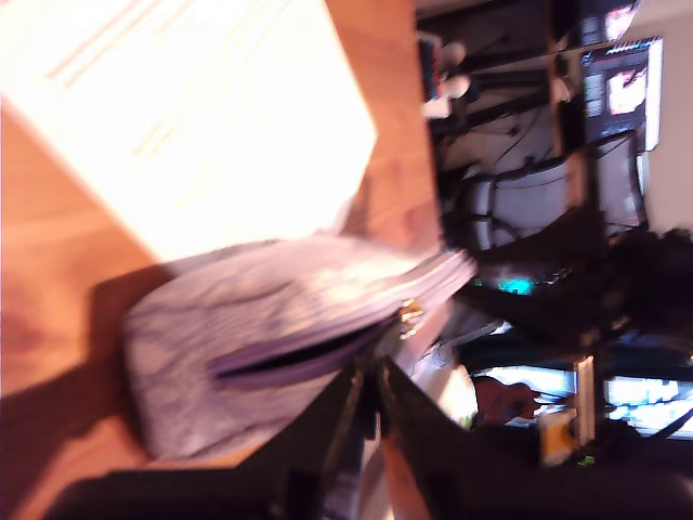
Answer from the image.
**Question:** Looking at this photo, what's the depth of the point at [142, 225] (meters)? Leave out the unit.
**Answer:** 0.174

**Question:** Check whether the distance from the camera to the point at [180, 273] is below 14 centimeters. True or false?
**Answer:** False

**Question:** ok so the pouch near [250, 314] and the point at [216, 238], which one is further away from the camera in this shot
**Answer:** point at [216, 238]

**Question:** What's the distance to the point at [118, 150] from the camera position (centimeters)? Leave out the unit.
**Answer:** 16.7

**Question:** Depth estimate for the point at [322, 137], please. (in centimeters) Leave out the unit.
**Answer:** 29.8

